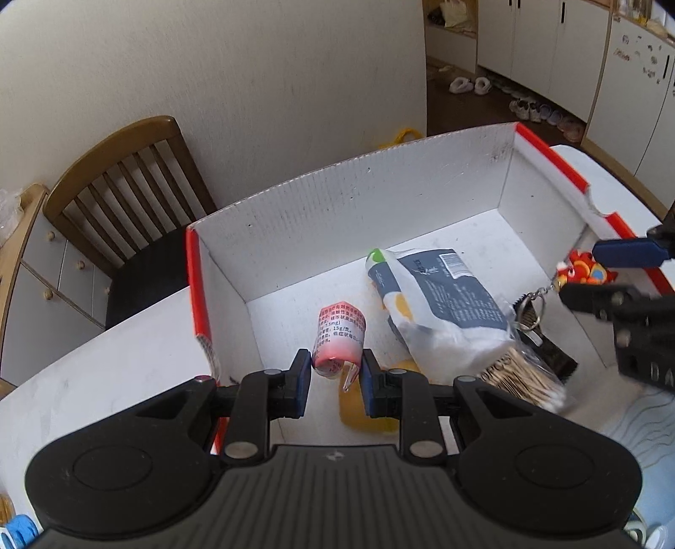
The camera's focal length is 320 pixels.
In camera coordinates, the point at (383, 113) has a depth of 102.4 centimetres.
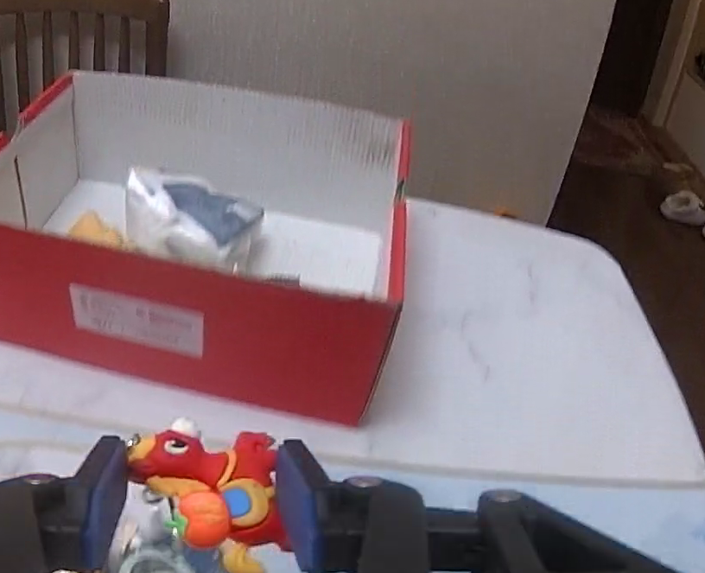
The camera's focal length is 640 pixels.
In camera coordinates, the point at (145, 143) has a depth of 51.6 centimetres.
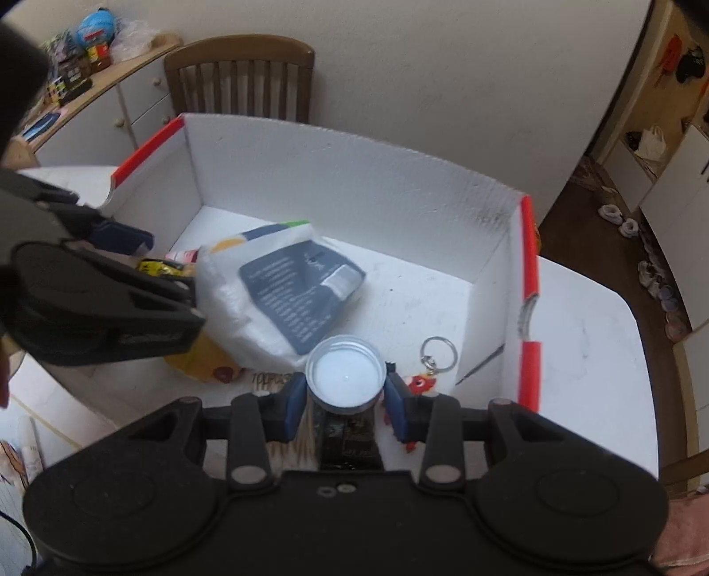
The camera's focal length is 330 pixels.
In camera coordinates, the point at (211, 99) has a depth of 81.2 centimetres.
